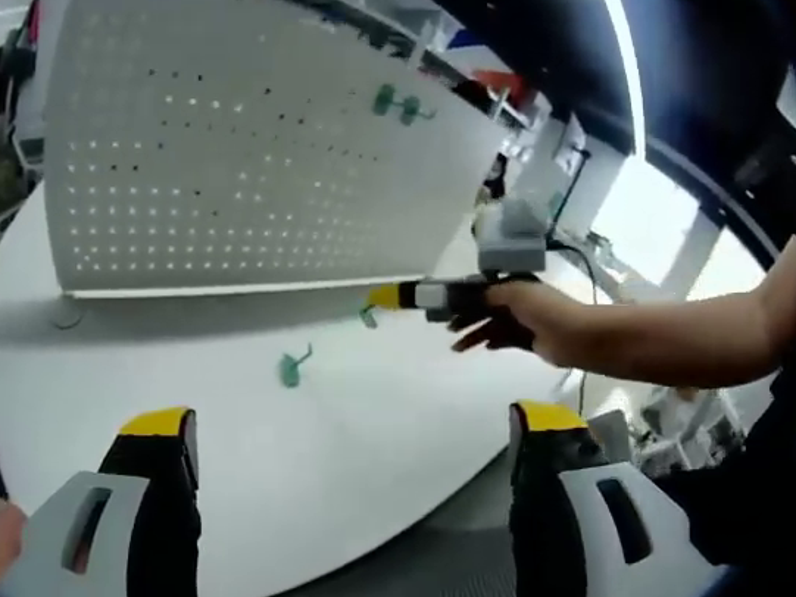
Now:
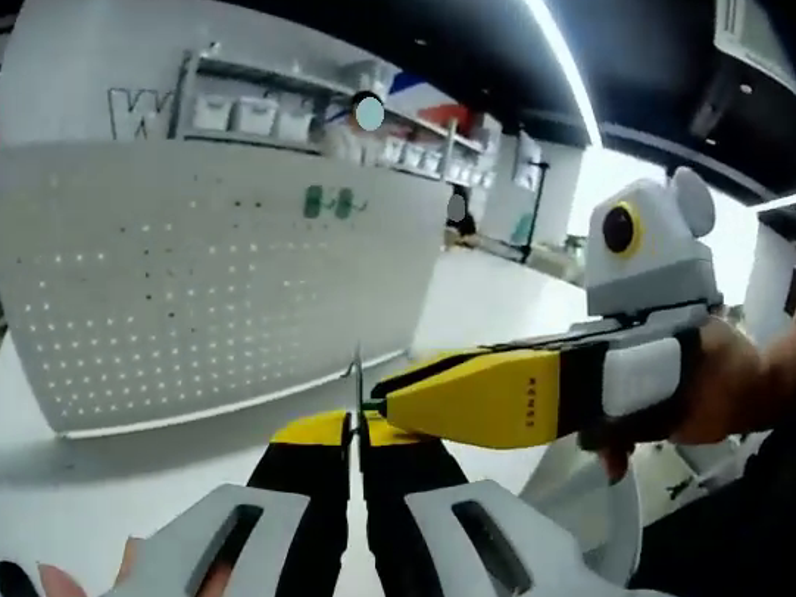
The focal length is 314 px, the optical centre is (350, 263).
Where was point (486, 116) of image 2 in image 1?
[539, 94]
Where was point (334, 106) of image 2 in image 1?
[391, 46]
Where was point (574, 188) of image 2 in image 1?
[608, 190]
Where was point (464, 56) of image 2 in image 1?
[530, 31]
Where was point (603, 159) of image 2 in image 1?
[643, 172]
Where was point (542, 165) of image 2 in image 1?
[584, 153]
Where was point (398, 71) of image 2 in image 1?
[461, 27]
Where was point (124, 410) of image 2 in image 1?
[143, 271]
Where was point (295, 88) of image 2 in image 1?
[354, 21]
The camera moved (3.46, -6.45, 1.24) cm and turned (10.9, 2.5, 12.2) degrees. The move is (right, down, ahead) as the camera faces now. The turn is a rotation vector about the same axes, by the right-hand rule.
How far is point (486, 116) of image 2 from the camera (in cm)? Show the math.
Match in image 1: (539, 94)
Lens distortion: too large to triangulate
Estimated depth ≈ 437.4 cm
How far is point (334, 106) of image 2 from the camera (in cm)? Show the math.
Match in image 1: (391, 46)
Lens distortion: too large to triangulate
Estimated depth ≈ 286.4 cm
